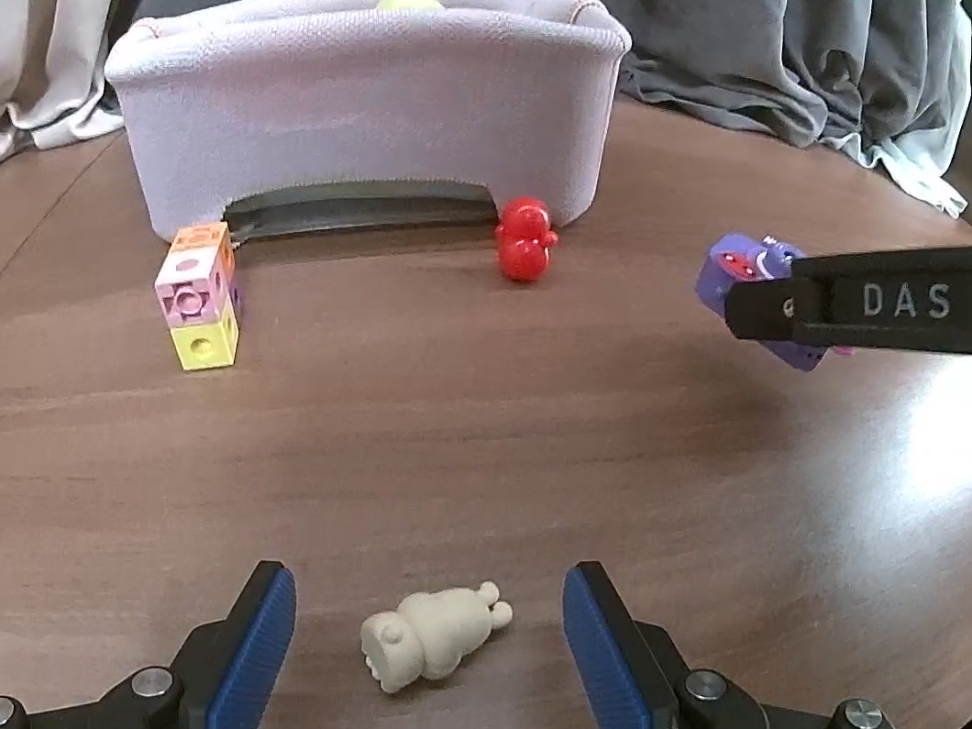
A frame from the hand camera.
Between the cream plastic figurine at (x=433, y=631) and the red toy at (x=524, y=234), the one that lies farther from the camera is the red toy.
